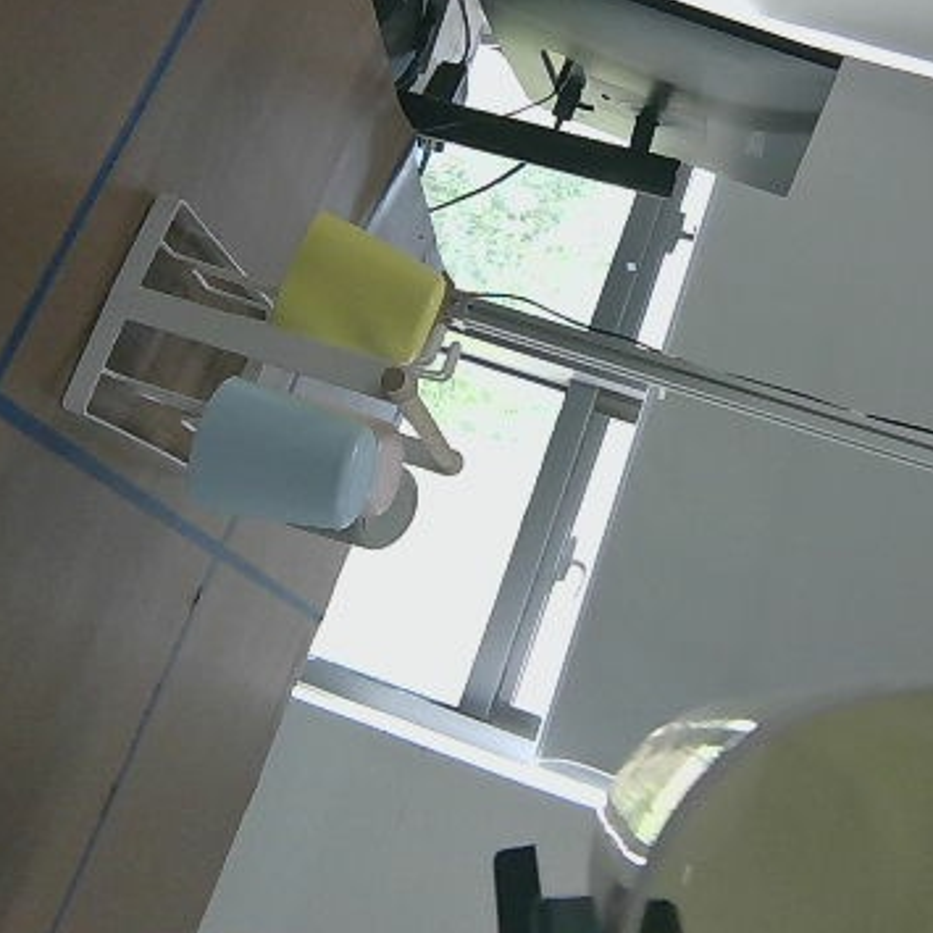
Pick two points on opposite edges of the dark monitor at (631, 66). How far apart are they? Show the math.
Real span ≈ 31.4 cm
Endpoints: (488, 18), (814, 129)
Span in the image = √((814 − 488)² + (129 − 18)²) = 344 px
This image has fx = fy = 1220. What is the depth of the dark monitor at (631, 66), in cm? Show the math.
Depth = focal length × real span ÷ span in the image = 1220 × 31.4 ÷ 344 = 111.4 cm
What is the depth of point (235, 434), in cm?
63.7
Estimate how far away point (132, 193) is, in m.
0.663
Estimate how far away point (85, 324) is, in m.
0.659
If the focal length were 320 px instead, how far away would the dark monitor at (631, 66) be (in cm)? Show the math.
Depth = focal length × real span ÷ span in the image = 320 × 31.4 ÷ 344 = 29.2 cm
